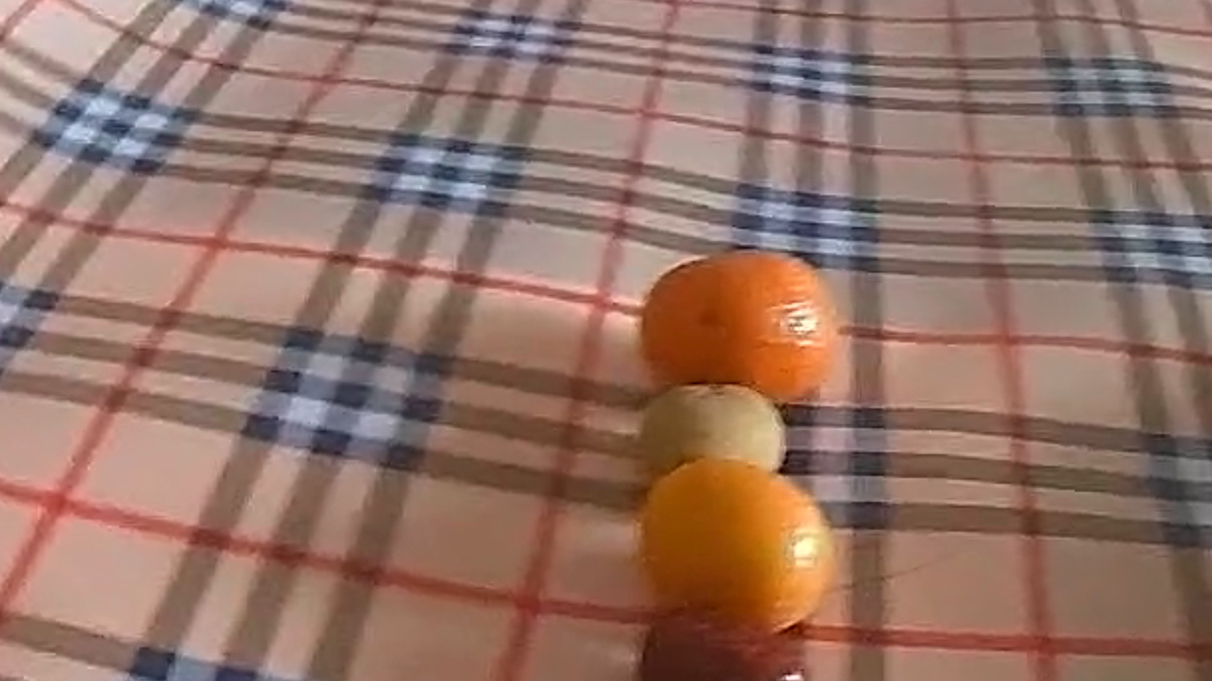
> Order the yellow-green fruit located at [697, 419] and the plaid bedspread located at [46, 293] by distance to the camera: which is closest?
The yellow-green fruit.
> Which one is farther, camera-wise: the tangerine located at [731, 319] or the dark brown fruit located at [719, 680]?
The tangerine.
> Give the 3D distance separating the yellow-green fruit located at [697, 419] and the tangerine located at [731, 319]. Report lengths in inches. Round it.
About 1 in.
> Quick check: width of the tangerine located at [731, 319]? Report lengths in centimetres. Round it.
About 3 cm.
